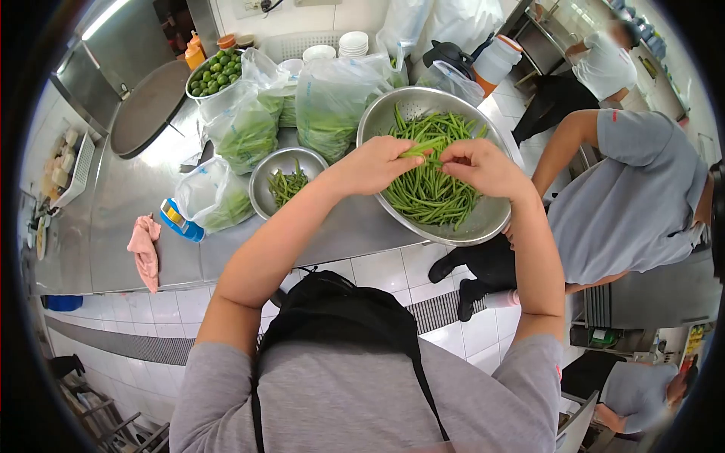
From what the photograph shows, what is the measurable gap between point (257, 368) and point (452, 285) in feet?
4.58

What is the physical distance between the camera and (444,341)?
135.0cm

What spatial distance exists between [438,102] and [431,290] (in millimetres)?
1164

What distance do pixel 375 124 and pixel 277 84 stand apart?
0.20 meters

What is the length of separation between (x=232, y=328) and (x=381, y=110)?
16.48 inches

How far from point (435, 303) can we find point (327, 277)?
1167 millimetres

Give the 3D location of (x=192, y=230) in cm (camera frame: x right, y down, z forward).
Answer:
(-35.7, 1.3, 35.5)

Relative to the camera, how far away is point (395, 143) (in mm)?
249

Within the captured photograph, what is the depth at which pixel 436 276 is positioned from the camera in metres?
1.40

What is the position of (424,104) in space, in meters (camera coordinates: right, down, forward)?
(0.110, -0.264, 0.457)

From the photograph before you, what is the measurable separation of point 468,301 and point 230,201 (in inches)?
56.30

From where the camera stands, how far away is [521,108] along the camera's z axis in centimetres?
207.4

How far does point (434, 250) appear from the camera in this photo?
1.42 meters

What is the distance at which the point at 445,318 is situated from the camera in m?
1.46

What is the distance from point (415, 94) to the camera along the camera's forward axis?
0.42 meters

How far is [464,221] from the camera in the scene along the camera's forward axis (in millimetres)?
449

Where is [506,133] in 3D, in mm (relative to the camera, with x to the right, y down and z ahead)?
(431, -294, 630)

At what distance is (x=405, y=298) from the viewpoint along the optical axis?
136.1 centimetres
